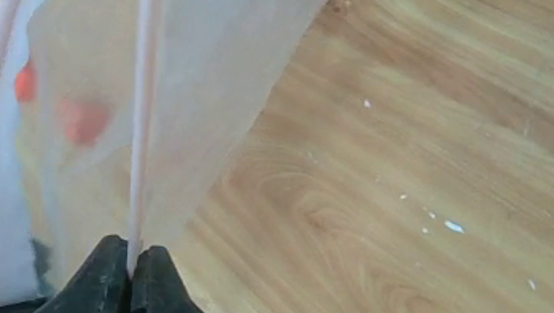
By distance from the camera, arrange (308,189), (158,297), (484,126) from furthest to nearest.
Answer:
(308,189)
(484,126)
(158,297)

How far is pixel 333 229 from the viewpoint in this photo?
349 mm

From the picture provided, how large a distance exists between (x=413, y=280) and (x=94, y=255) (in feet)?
0.729

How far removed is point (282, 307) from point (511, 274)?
118mm

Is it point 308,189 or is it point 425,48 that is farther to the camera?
point 308,189

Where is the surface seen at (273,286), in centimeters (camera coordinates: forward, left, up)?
(36.9, 0.3, -7.0)

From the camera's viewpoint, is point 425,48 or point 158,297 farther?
point 425,48

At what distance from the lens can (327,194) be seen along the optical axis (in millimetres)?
351

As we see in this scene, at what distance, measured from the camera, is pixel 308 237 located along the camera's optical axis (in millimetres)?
357

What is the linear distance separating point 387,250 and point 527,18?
11.6 centimetres

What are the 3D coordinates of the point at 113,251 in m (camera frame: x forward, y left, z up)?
(0.130, 0.032, -0.019)

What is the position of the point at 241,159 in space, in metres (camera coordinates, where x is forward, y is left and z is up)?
(0.383, 0.021, -0.002)

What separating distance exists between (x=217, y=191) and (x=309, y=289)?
0.079m

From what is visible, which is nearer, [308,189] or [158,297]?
[158,297]

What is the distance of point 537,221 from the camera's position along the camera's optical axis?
29.4cm

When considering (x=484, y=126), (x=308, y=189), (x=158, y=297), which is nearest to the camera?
(x=158, y=297)

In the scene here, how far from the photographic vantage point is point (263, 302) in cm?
37.2

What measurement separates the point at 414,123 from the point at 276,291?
11.5 centimetres

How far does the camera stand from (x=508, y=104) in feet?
0.990

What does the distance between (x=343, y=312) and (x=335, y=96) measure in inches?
4.21

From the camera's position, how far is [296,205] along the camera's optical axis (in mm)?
362

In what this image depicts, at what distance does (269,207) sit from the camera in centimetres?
37.2

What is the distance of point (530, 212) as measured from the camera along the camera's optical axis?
29.5cm
